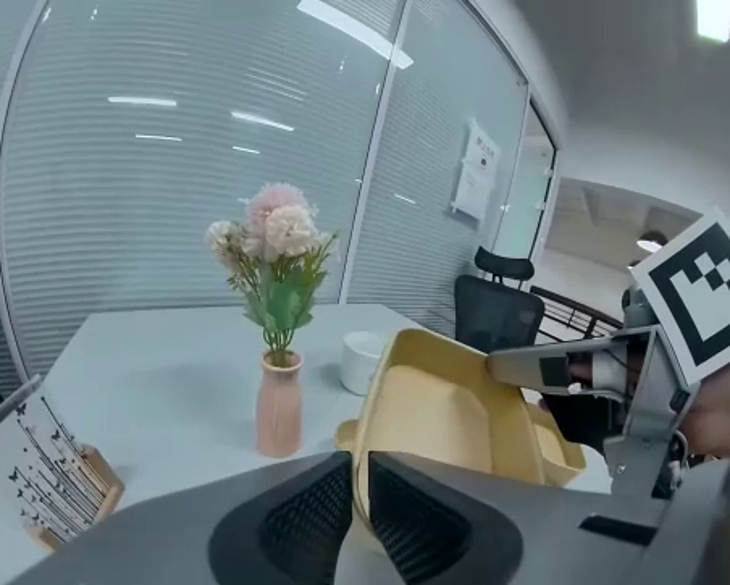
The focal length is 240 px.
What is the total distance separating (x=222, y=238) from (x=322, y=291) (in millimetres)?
639

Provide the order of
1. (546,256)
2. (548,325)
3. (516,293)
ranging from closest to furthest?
(516,293) → (548,325) → (546,256)

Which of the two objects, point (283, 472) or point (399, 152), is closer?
point (283, 472)

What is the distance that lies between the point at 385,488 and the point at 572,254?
5305 millimetres

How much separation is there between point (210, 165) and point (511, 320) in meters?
1.38

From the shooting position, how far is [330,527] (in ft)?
0.23

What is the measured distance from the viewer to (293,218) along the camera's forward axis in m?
0.20

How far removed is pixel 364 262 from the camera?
37.45 inches

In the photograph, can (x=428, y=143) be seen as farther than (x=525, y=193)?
No

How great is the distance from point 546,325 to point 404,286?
2638 mm

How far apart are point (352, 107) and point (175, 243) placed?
679 mm

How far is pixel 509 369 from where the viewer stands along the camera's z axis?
0.532 feet

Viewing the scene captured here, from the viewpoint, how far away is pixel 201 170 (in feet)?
1.79

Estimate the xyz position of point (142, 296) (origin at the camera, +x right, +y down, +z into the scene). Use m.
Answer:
(-0.603, -0.011, 0.530)

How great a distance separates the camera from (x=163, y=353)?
38.3 centimetres

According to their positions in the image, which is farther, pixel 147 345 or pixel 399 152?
pixel 399 152

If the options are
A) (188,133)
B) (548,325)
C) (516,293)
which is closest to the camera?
(188,133)

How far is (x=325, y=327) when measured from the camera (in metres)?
0.68

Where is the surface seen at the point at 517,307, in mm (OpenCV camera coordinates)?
(793, 60, 1153)

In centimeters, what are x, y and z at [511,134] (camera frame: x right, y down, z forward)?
(89.3, -100.5, 129.4)

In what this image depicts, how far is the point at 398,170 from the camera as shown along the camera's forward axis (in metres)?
0.92

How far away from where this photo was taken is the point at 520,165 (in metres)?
1.48

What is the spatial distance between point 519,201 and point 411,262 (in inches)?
46.49
